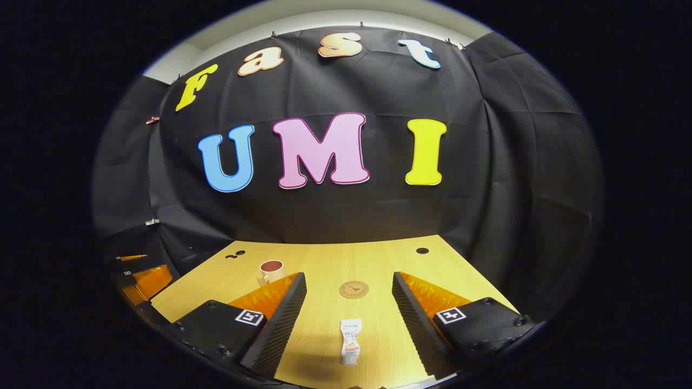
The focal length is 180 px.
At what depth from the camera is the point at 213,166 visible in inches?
24.01

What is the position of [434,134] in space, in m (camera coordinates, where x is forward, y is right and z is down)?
(0.604, 0.359, -0.300)

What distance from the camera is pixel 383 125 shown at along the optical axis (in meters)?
0.60

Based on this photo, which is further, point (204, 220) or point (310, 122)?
point (204, 220)

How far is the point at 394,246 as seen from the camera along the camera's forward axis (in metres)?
0.73

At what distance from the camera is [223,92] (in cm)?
49.9

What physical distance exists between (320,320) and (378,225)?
517mm

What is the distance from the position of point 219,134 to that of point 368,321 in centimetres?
94.0

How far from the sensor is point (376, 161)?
25.74 inches

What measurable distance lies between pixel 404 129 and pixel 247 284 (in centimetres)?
86.8

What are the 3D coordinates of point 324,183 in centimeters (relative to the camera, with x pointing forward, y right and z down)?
(67.8, -8.6, -6.9)

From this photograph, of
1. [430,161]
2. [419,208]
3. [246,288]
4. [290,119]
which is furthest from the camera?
[419,208]

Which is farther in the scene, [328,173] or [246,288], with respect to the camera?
[328,173]

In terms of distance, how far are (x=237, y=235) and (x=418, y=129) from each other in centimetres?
103.7

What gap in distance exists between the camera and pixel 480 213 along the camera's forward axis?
672 mm

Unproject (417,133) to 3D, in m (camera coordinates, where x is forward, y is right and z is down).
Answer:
(0.606, 0.281, -0.296)

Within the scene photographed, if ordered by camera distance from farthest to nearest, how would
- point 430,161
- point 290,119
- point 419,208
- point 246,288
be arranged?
point 419,208 → point 430,161 → point 290,119 → point 246,288

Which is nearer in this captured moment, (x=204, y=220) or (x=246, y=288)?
(x=246, y=288)

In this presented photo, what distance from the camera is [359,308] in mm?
376

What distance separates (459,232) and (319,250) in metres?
0.70

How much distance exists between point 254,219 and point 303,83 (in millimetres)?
720

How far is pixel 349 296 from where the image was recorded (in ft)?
1.41

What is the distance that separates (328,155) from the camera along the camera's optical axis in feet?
2.07
